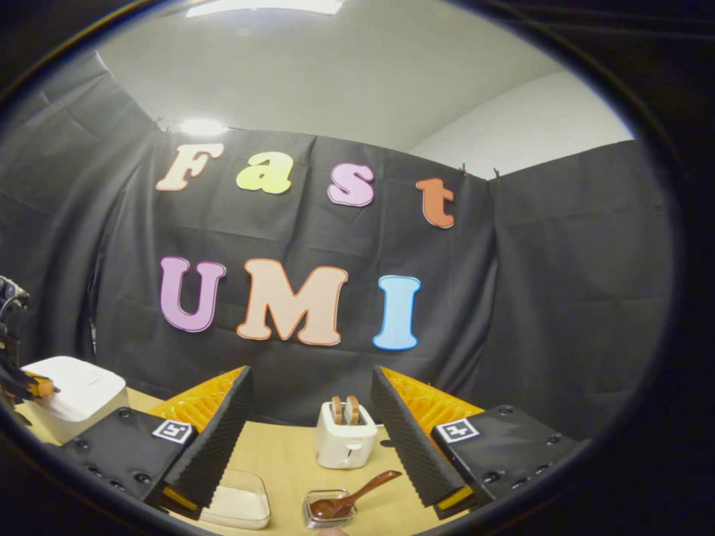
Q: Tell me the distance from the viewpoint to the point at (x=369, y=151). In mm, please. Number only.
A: 1240
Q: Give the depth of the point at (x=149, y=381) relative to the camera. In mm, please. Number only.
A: 570
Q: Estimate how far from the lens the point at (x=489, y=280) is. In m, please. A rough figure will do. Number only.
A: 1.09
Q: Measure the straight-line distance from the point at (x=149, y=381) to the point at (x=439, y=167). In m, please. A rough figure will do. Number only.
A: 1.99
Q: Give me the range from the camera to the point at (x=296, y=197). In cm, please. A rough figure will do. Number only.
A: 98
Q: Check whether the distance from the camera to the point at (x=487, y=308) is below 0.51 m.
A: no
